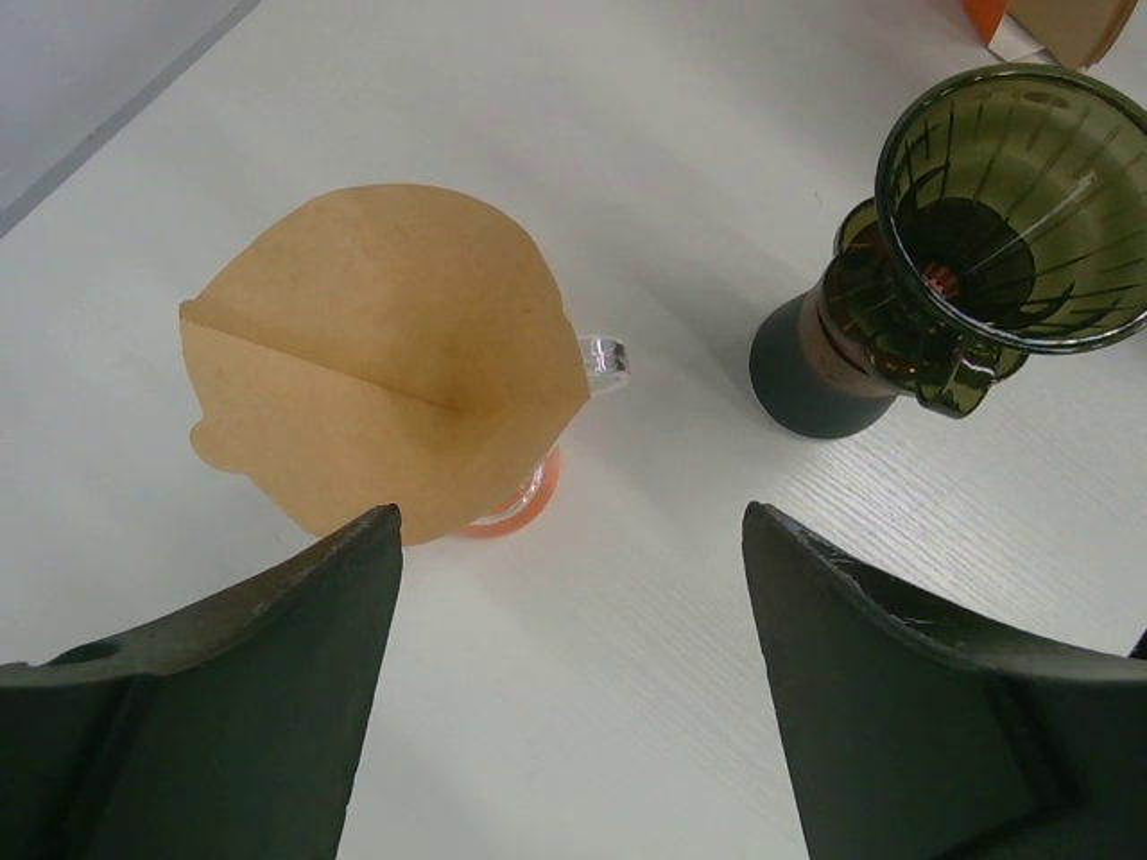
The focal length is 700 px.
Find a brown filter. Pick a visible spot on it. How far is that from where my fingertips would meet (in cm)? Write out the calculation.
Where the fingertips would meet: pixel (570, 519), depth ~ 14.9 cm
Brown filter: pixel (380, 357), depth ~ 23.5 cm
Forward = object depth - fingertip depth = 23.5 - 14.9 = 8.6 cm
Right of the fingertips ~ -6.5 cm
Down from the fingertips ~ -4.4 cm
Straight-line distance = sqrt(forward**2 + right**2 + down**2) = sqrt(8.6**2 + (-6.5)**2 + (-4.4)**2) = 11.6 cm
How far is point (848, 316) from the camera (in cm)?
28.8
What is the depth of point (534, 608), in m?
0.410
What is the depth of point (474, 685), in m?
0.402
